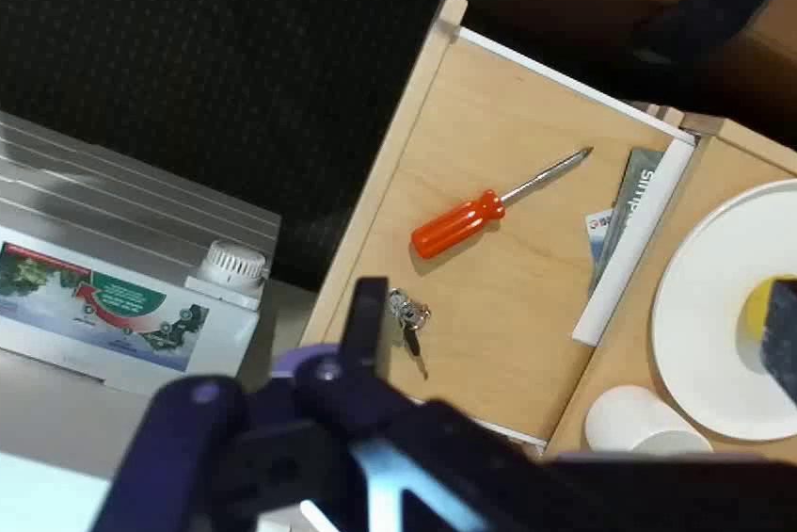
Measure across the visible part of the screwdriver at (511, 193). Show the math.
Physical size: about 19.2 cm
Edges: (415, 248), (592, 148)
Size in the image = sqrt((592 - 415)^2 + (248 - 148)^2) = 203 px
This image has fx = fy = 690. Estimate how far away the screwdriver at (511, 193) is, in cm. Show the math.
Depth = focal length * physical size / size in the image = 690 * 19.2 / 203 = 65.3 cm
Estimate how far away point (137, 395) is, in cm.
70.5
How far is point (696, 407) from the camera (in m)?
0.726
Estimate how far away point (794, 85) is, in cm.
67.6
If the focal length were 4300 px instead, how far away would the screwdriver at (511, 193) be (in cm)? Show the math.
Depth = focal length * physical size / size in the image = 4300 * 19.2 / 203 = 406.7 cm
